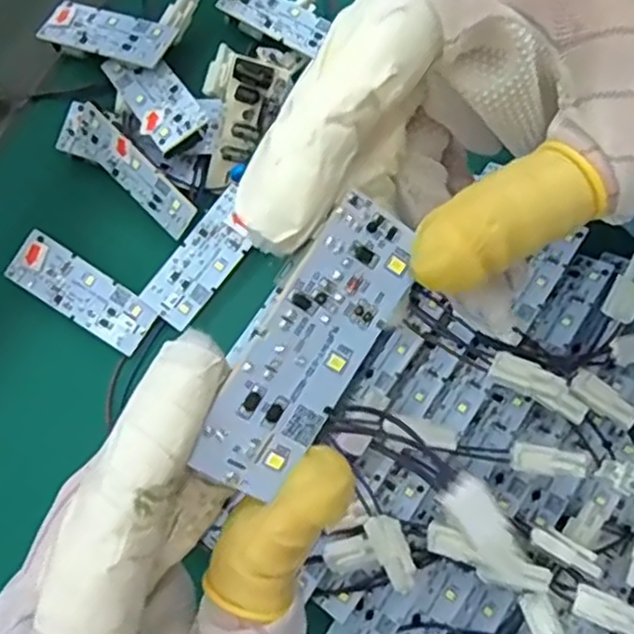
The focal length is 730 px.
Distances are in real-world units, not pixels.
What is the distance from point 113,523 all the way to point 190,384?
0.092 feet

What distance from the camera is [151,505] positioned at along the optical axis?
134mm

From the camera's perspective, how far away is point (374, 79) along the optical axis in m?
0.136

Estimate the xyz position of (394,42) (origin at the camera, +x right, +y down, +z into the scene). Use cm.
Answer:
(1.5, -5.2, 13.6)

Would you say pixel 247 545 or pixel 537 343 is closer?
pixel 247 545

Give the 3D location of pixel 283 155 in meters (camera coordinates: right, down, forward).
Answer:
(-0.006, -0.031, 0.138)

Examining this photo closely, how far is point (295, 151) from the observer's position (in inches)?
5.39

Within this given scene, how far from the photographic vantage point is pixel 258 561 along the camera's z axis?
0.490 ft

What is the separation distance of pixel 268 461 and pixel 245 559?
0.020m

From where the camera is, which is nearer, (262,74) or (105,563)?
(105,563)

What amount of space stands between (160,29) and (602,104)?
0.223 m

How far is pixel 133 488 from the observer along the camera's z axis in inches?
5.21

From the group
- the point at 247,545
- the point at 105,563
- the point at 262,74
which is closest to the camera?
the point at 105,563

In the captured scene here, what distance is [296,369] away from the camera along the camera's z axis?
0.149 m

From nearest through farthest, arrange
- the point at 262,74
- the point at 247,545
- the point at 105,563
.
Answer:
the point at 105,563 < the point at 247,545 < the point at 262,74

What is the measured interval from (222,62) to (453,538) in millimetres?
226

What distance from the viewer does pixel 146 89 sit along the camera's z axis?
308 millimetres

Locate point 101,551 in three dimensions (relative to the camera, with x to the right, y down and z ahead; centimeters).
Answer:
(-3.8, 4.1, 12.9)

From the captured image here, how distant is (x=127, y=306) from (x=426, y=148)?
0.579ft

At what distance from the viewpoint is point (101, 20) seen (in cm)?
31.6

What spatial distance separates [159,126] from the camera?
0.299 m

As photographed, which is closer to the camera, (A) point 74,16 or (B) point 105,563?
(B) point 105,563

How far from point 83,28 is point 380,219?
0.232m
